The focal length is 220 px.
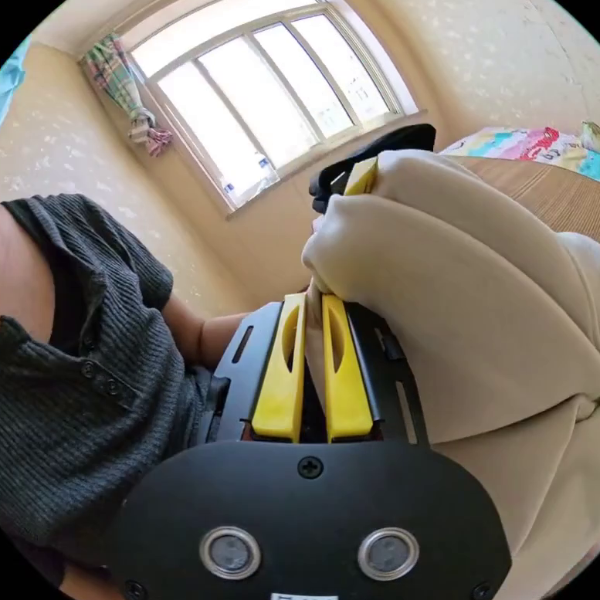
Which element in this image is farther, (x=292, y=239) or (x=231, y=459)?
(x=292, y=239)

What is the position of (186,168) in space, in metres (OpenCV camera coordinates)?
(-0.879, -1.000, 1.357)

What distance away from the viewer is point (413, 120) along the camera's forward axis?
131.5 centimetres

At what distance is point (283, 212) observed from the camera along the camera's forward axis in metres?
1.592

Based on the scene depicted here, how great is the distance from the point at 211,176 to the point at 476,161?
1802 mm

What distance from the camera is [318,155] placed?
1.440 metres

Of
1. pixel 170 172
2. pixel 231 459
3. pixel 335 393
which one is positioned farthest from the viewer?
pixel 170 172

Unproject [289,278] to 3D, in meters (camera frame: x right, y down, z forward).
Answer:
(-0.085, -0.182, 1.808)

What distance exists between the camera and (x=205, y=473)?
4.1 cm

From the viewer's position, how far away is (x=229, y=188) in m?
1.560

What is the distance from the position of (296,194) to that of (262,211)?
29.7cm

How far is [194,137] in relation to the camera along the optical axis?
4.458 ft

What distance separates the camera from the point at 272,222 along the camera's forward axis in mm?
1613

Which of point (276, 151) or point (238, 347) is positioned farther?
point (276, 151)

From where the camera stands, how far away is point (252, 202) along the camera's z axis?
1.537m

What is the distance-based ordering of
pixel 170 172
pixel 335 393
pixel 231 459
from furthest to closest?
pixel 170 172 > pixel 335 393 > pixel 231 459

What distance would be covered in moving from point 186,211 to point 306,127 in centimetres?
119.8

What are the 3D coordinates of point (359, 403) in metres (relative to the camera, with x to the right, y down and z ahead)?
(0.019, 0.034, 0.065)

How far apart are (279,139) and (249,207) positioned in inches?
25.55

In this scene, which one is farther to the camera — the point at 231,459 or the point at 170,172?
the point at 170,172

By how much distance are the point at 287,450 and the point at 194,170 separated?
186.6 centimetres

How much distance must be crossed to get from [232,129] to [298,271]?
52.47 inches

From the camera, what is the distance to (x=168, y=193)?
4.601ft
